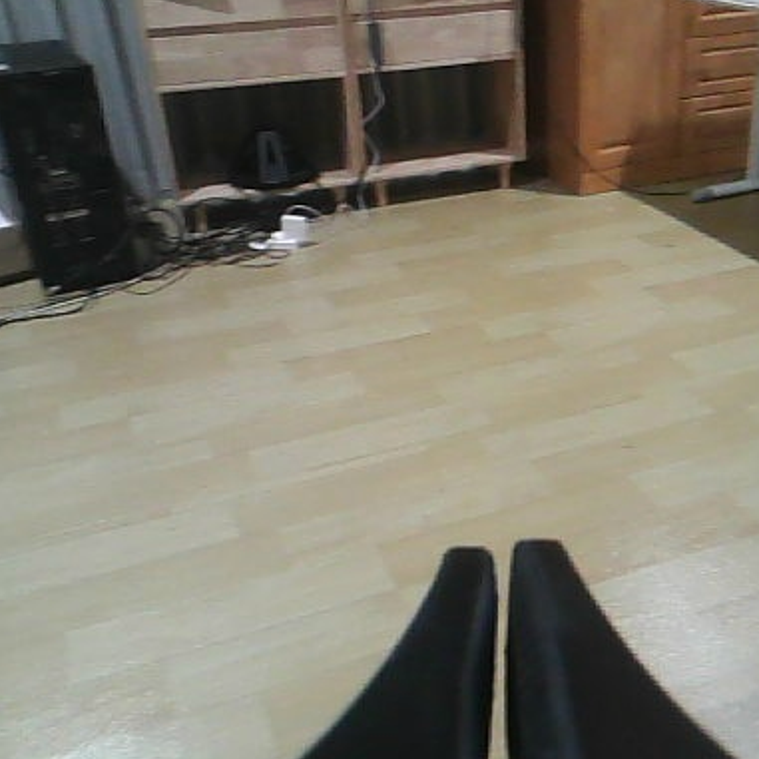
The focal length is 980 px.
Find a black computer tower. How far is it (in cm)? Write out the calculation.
Pixel: (44, 104)
Endpoints: (26, 44), (96, 285)
Apparent size = sqrt((96 - 26)^2 + (285 - 44)^2) = 251 px
Actual size ≈ 67.3 cm
Depth = focal length * actual size / apparent size = 980 * 67.3 / 251 = 262.8 cm
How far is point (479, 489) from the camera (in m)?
1.80
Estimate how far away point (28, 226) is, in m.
2.58
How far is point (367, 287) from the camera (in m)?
2.68
